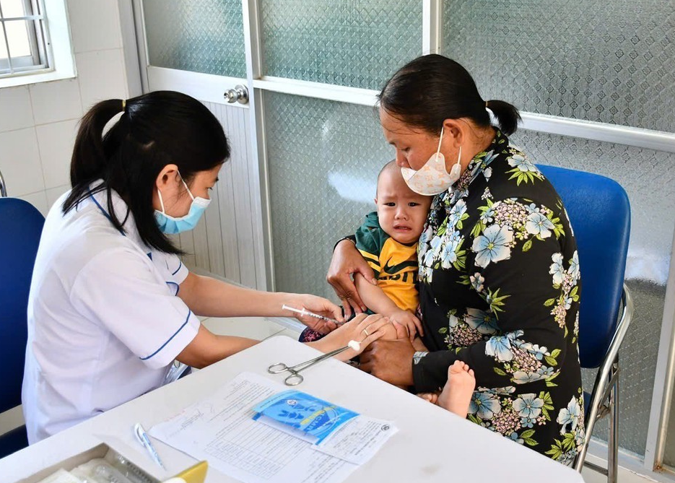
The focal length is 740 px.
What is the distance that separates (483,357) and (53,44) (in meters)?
2.53

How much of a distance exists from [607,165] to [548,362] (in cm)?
83

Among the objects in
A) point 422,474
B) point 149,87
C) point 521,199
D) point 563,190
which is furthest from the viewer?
point 149,87

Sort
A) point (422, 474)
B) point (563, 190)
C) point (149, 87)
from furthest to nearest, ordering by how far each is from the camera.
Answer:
1. point (149, 87)
2. point (563, 190)
3. point (422, 474)

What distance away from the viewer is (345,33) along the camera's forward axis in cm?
251

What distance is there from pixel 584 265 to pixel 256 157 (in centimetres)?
166

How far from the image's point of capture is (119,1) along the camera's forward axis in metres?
3.23

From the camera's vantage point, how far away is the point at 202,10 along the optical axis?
3.01 metres

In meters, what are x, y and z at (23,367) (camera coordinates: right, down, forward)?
(-0.70, 0.28, 1.63)

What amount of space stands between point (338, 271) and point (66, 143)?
75.4 inches

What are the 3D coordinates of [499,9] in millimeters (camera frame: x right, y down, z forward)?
(455, -654, 2065)

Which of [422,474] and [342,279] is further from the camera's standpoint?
[342,279]

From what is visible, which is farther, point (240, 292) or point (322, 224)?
point (322, 224)

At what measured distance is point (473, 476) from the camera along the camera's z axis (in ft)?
3.44

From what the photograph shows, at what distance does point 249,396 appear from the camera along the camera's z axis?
4.16ft

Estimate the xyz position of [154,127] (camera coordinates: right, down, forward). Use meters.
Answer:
(-0.34, -0.22, 1.39)

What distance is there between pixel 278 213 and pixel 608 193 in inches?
66.0

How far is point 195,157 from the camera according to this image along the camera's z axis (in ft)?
4.66

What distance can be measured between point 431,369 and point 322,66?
4.83 ft

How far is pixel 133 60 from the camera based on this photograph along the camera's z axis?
333 cm

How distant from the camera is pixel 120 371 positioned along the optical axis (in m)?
1.43

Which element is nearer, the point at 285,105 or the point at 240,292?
the point at 240,292

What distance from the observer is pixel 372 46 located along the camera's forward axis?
2.44 meters
